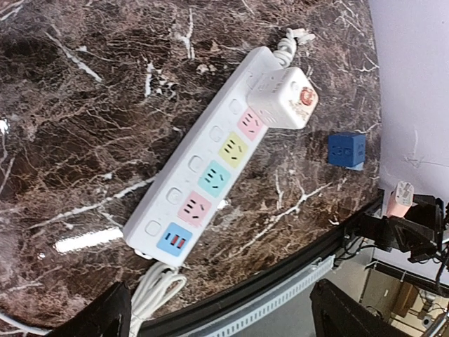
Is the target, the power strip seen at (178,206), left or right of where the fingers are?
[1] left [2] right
[1]
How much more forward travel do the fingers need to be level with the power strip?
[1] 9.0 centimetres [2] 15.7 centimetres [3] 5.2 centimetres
[2]
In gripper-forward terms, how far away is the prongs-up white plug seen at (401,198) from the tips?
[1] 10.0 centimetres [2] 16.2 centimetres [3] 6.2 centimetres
[2]
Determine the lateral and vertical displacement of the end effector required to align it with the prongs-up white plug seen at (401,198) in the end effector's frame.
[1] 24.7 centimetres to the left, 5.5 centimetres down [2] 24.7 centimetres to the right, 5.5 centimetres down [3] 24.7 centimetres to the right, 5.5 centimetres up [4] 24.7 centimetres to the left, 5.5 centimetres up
[2]
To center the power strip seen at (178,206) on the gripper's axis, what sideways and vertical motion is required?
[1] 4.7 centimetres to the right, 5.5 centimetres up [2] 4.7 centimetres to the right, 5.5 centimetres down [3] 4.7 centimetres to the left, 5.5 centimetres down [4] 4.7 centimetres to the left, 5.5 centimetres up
[3]
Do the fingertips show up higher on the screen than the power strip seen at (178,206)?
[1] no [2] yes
[1]
